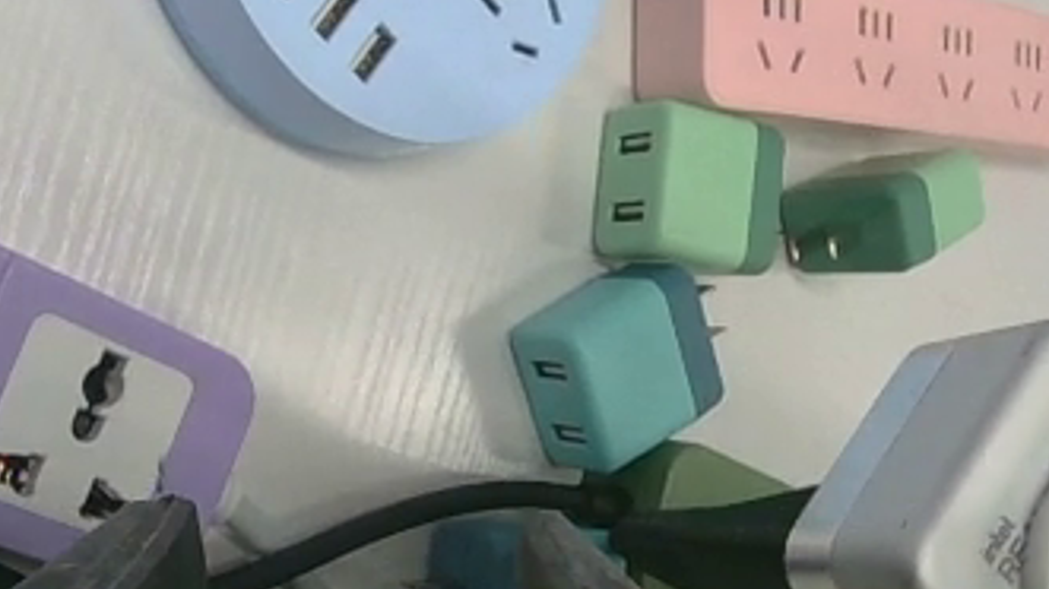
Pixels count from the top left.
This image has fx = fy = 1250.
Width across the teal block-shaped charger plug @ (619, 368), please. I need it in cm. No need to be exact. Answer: 5 cm.
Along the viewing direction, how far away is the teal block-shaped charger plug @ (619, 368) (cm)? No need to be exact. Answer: 30 cm.
